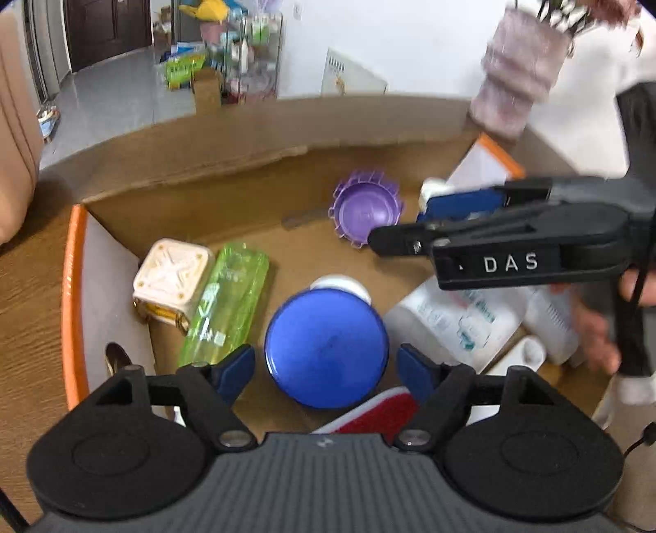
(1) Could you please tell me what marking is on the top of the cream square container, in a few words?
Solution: A raised X-shaped cross
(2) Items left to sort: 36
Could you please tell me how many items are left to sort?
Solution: There are 36 items left to sort.
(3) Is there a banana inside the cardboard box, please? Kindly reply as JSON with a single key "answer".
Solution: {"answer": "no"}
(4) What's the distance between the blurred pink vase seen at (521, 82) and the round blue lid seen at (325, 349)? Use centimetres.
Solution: 50.3
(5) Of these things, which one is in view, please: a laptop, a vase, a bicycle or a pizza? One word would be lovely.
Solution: Vase
